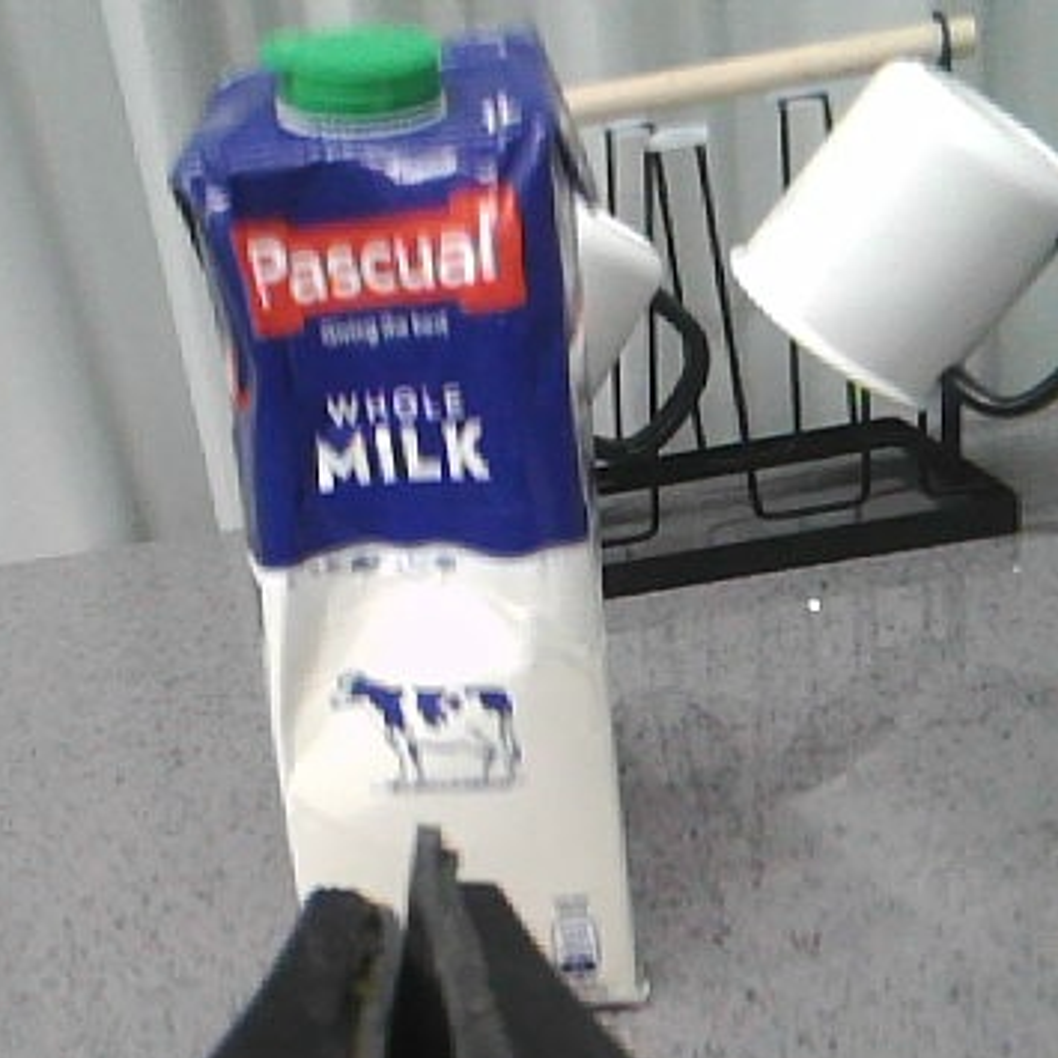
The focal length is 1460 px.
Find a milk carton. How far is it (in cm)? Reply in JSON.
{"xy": [377, 180], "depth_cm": 26.6}
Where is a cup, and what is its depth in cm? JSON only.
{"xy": [919, 222], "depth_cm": 48.3}
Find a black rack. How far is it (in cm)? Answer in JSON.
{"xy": [806, 493], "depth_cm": 63.2}
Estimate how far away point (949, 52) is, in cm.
54.0
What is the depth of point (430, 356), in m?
0.278
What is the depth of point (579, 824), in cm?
31.3
